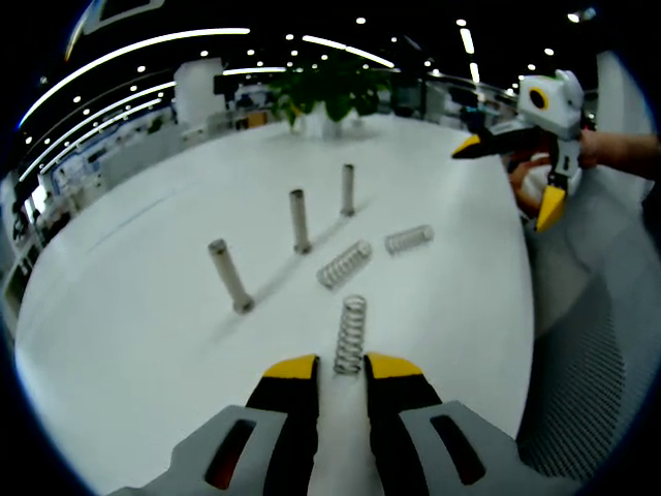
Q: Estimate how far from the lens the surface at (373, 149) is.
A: ~50.6 centimeters
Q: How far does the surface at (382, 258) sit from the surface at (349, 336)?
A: ~8.2 centimeters
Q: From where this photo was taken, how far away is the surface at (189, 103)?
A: ~280.2 centimeters
